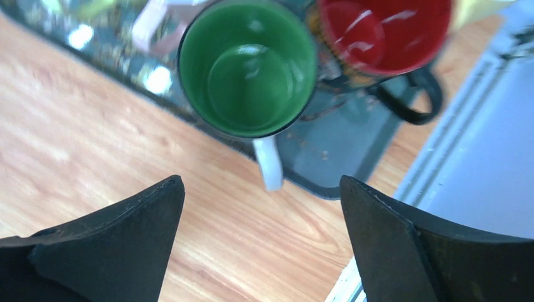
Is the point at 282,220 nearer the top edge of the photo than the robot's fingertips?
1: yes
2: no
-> 2: no
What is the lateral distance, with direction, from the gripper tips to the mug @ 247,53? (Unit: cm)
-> 0.8 cm left
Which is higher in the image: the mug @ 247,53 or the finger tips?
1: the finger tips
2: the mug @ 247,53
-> 2: the mug @ 247,53
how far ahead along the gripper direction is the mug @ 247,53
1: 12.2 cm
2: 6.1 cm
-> 1: 12.2 cm
